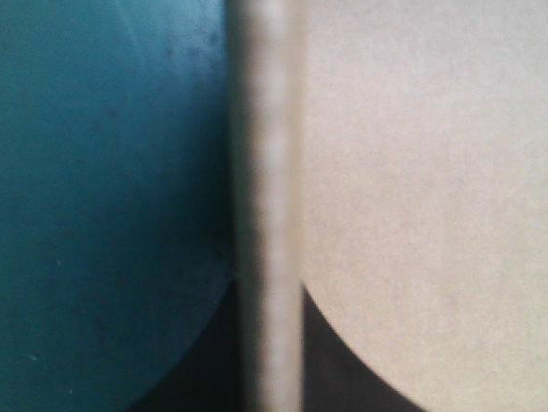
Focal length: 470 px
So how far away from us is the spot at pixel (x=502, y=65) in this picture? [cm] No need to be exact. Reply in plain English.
From where the picture was taken, the spot at pixel (x=502, y=65) is about 17 cm away.
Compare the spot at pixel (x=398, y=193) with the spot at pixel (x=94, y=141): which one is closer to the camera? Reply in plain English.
Of the spot at pixel (x=398, y=193) and the spot at pixel (x=94, y=141), the one in front from the camera's view is the spot at pixel (x=94, y=141).
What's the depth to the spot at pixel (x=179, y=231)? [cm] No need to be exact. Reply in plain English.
Seen from the camera, the spot at pixel (x=179, y=231) lies at a depth of 17 cm.
